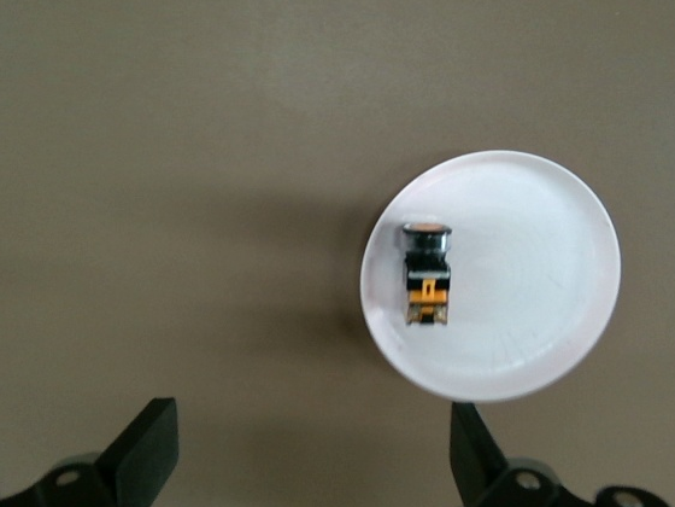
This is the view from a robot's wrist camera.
<question>I want to know how far the plate @ (539,313) is from the surface at (620,35). (in centimeters) Format: JSON</question>
<answer>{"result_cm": 20.0}</answer>
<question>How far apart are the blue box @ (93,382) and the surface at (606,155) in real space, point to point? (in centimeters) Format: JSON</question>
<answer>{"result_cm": null}</answer>
<question>In this image, is the orange switch @ (423,271) over 20 centimeters away from the camera? Format: JSON</question>
<answer>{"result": true}</answer>
